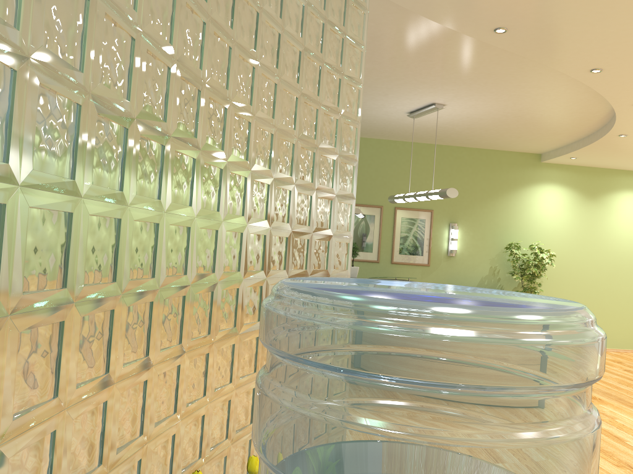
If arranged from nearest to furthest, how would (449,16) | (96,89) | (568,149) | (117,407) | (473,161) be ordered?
(96,89) < (117,407) < (449,16) < (568,149) < (473,161)

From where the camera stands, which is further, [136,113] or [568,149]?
[568,149]

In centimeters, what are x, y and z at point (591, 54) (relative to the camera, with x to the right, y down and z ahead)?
(236, -157, 469)

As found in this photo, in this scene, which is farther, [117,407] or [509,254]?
[509,254]

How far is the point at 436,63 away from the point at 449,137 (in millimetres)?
3623

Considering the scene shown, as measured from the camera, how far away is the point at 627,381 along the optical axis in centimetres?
750

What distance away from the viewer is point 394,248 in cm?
959

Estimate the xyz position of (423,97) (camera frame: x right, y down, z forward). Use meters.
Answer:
(1.34, -1.75, 6.89)

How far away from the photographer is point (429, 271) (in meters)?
9.68

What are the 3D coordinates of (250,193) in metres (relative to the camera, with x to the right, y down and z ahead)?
(-0.24, -0.16, 2.01)

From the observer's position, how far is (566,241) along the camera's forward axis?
9965mm

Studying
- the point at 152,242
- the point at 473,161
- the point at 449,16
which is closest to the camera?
the point at 152,242

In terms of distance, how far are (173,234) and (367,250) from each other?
8.17m

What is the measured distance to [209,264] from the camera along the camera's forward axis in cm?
175

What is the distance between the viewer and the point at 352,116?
9.19 feet

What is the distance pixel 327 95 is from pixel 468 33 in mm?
2390

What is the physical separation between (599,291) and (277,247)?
9463mm

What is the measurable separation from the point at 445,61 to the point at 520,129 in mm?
3159

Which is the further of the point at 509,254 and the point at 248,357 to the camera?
the point at 509,254

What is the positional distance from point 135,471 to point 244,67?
1314 mm

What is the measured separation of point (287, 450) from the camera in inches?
16.4

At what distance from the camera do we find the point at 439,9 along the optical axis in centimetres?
404

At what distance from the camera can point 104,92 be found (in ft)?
3.59
